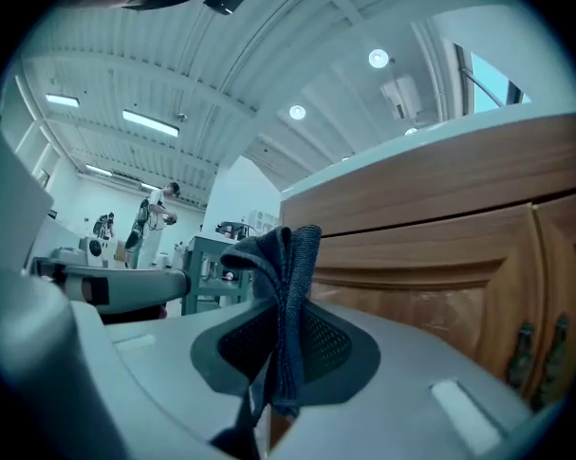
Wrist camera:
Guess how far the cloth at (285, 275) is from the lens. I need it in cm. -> 9.7 cm
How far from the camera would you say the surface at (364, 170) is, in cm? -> 14.0 cm
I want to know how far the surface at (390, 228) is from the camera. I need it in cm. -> 11.2 cm
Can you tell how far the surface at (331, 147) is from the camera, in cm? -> 657.8 cm
